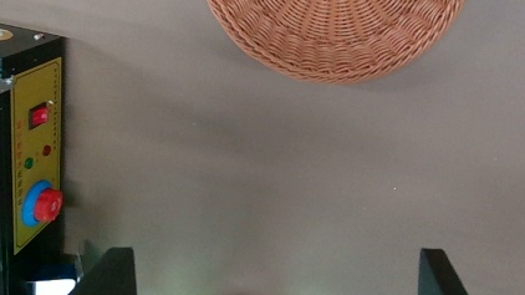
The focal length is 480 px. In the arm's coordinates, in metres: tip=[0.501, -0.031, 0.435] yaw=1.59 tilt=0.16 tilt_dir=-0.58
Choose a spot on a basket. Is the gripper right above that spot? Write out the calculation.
Basket: at (353, 31)
Spot straight below the gripper: (335, 40)
Offset right in the image ≈ 0.021 m
Offset up in the image ≈ 0.011 m
Image right, in the arm's axes = (cos(yaw), sin(yaw)) = (cos(1.59), sin(1.59)) = (-0.019, 1.000)
Image up, in the arm's axes = (-sin(yaw), cos(yaw)) = (-1.000, -0.019)
Move = offset right × image right + offset up × image up = 0.021 × (-0.019, 1.000) + 0.011 × (-1.000, -0.019) = (-0.011, 0.021) m
Goal = tip + move = (0.501, -0.031) + (-0.011, 0.021) = (0.490, -0.010) m
Length of the move = √((-0.011)² + 0.021²) = 0.024 m
Lined up (within 0.02 m)? 0.024 ≥ 0.02, so no
